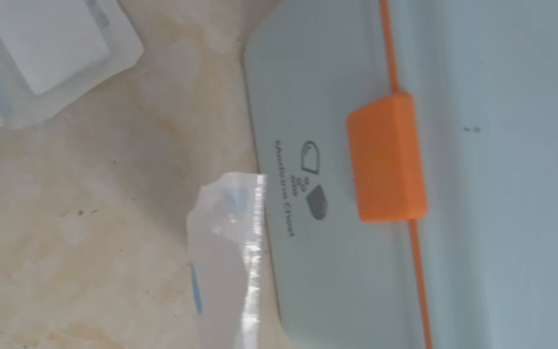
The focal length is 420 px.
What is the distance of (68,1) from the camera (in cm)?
23.5

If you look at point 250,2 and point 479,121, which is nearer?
point 479,121

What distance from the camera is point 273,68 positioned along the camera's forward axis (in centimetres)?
25.1

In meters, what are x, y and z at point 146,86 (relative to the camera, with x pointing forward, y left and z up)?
(0.258, 0.083, 0.051)

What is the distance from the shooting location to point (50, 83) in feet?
0.74

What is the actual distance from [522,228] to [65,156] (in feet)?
0.72

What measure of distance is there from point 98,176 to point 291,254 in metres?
0.12

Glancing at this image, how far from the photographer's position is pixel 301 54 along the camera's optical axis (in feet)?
0.75

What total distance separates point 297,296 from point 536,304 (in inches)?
4.71

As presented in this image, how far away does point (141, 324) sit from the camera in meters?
0.24

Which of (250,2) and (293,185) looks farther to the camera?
(250,2)

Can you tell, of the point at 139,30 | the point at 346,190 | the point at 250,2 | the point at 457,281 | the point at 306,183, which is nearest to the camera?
the point at 457,281

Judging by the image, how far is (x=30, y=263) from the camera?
0.21 meters

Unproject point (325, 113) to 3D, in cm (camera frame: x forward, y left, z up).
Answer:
(21.4, -2.1, 2.6)

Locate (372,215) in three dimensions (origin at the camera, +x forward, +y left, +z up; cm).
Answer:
(18.2, -3.7, -1.7)

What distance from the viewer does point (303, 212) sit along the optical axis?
239 mm

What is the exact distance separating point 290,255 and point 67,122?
15.1 centimetres

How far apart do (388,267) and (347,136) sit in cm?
5.5

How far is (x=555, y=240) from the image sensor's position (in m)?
0.18

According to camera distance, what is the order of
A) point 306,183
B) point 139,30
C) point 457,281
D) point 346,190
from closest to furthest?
point 457,281, point 346,190, point 306,183, point 139,30

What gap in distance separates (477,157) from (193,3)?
19.9 cm

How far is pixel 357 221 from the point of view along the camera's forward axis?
0.20 m

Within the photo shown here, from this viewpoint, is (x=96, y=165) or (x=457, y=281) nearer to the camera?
(x=457, y=281)
